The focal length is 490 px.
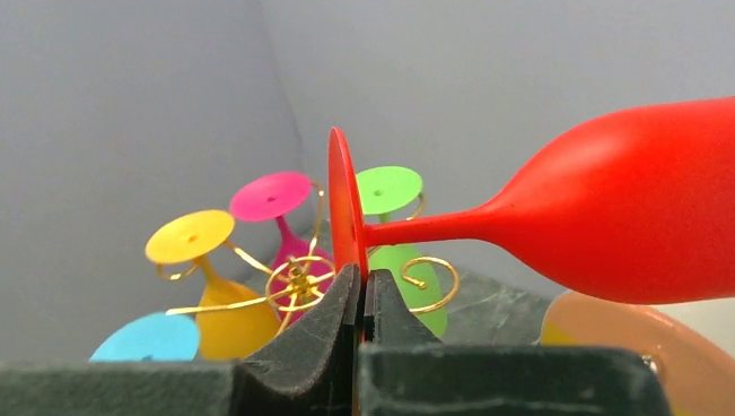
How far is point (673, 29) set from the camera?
458mm

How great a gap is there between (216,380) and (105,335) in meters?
0.830

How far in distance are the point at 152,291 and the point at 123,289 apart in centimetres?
4.8

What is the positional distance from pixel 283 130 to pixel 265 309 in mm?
513

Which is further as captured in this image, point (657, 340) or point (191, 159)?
point (191, 159)

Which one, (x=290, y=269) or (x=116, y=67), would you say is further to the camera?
(x=116, y=67)

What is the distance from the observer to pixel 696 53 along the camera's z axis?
17.93 inches

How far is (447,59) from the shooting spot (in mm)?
645

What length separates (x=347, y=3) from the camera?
0.705 metres

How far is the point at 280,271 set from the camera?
395 mm

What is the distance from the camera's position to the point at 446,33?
2.048ft

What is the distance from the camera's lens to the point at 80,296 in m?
0.707

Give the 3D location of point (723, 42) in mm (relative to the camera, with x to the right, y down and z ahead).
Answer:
(328, -153, 437)

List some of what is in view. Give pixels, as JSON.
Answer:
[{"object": "glass", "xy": [680, 205]}]

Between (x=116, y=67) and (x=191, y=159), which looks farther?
(x=191, y=159)

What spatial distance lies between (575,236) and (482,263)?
65.7cm

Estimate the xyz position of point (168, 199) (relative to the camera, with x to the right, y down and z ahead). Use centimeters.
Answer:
(-31.0, -1.3, 77.8)

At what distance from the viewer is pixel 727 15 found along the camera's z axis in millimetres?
424
